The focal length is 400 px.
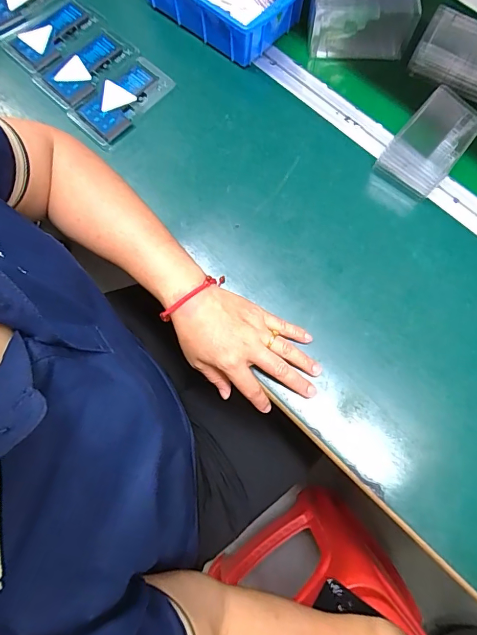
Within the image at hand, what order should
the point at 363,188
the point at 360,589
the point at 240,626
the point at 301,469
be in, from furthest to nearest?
the point at 360,589 > the point at 301,469 > the point at 363,188 > the point at 240,626

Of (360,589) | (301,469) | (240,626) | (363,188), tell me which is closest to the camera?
(240,626)

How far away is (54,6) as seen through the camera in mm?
521

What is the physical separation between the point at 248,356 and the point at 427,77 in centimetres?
42.8

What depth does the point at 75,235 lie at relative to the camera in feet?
1.335

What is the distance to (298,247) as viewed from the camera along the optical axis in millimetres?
447

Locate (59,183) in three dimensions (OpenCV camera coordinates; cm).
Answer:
(-17.6, -13.3, 39.6)

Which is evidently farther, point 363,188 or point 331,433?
point 363,188

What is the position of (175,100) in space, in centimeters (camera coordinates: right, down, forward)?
(-8.0, -27.9, 49.8)

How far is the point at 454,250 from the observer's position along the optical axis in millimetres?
439

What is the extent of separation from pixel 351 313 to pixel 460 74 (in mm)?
335

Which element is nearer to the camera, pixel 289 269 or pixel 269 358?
pixel 269 358

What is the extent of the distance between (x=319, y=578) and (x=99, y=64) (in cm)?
84.6

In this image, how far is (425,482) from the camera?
1.297 feet

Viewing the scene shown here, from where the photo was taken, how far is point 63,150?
1.318 feet

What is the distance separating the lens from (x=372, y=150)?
1.543 ft

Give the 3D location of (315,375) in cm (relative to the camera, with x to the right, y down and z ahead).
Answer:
(8.0, 5.8, 41.5)

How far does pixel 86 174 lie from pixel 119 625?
36.4 cm

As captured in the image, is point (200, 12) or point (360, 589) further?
point (360, 589)

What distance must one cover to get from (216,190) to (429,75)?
0.317m

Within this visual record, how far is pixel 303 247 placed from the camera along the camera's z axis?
0.446m

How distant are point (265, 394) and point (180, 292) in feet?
0.444

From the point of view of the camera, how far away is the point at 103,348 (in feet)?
1.013
